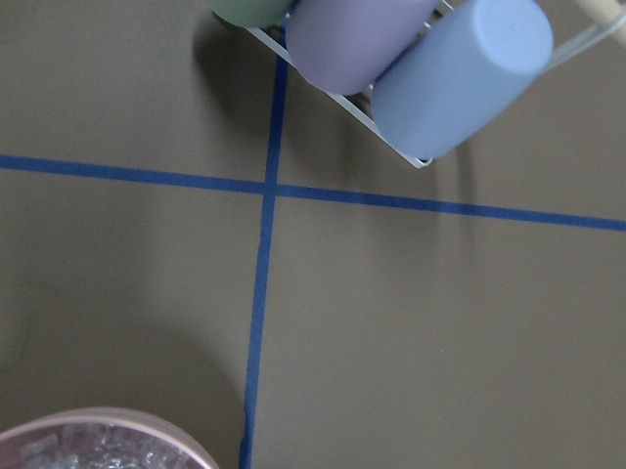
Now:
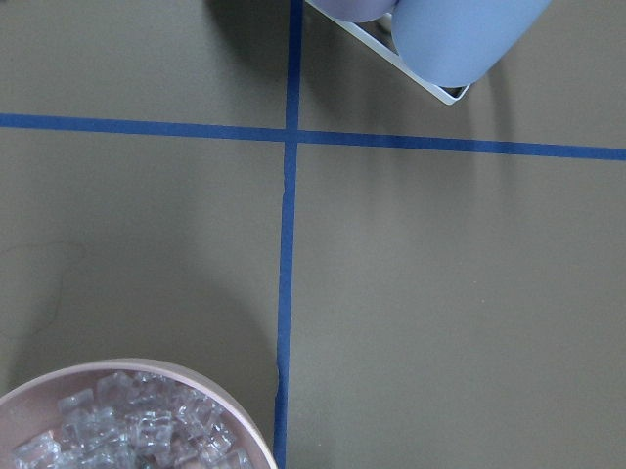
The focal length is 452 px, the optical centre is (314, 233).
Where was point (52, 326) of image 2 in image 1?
[17, 368]
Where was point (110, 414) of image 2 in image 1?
[75, 462]
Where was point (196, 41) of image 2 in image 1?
[182, 94]
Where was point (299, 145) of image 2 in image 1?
[277, 197]
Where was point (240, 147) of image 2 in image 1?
[219, 197]
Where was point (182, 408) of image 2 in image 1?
[149, 455]
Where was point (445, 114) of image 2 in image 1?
[414, 177]
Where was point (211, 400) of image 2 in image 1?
[179, 449]
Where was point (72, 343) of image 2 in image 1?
[38, 386]
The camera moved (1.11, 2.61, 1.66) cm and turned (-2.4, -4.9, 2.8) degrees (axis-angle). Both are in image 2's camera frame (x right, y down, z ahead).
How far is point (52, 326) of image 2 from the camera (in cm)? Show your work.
Match in image 1: (17, 368)
Lens distortion: small
With the camera's turn undone = (17, 368) rotated by (2.4, 4.9, -2.8) degrees = (78, 354)
Parallax in y = 354 - 326 = 28 px
Pixels from centre = 354 - 233 = 121 px
Depth = (focal length * move down - pixels from centre * move ahead) / parallax = (452 * 2.61 - 121 * 1.66) / 28 = (1179.72 - 200.86) / 28 = 978.86 / 28 = 35.0 cm
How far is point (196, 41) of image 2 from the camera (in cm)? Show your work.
Match in image 1: (182, 94)
Lens distortion: small
With the camera's turn undone = (182, 94) rotated by (2.4, 4.9, -2.8) degrees = (215, 82)
Parallax in y = 82 - 41 = 41 px
Pixels from centre = 82 - 233 = -151 px
Depth = (focal length * move down - pixels from centre * move ahead) / parallax = (452 * 2.61 - (-151) * 1.66) / 41 = (1179.72 - (-250.66)) / 41 = 1430.38 / 41 = 34.9 cm
